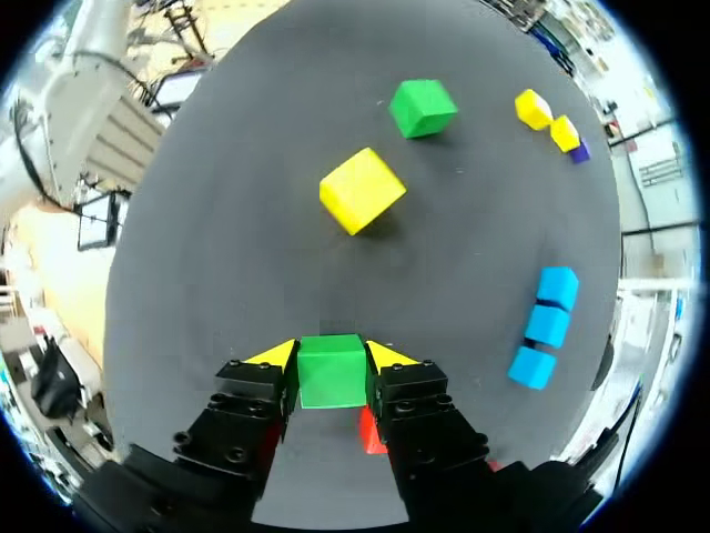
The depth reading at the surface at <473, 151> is 14 centimetres.
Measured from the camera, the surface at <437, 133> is 14 centimetres away.
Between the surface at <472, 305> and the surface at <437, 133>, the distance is 12 centimetres.
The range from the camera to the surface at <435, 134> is 14 centimetres.
